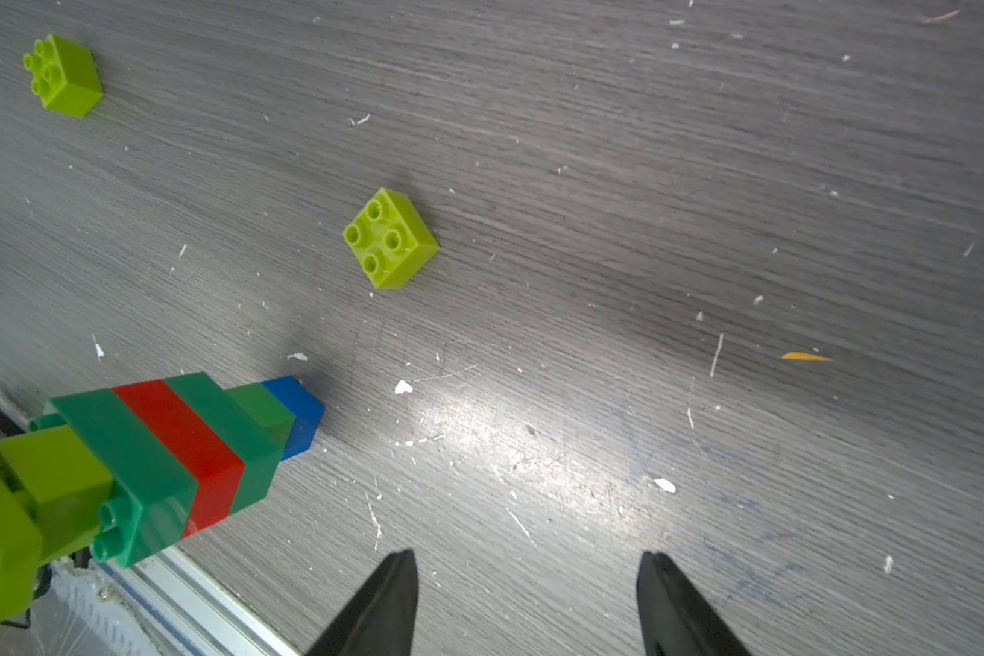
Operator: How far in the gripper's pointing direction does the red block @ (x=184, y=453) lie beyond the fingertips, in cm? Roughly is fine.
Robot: 7 cm more.
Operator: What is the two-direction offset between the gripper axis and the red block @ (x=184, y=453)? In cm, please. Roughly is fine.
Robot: Move 15 cm to the left and 3 cm down.
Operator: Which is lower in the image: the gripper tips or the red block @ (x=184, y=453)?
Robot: The gripper tips are lower in the image.
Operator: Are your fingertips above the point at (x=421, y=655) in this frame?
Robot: Yes.
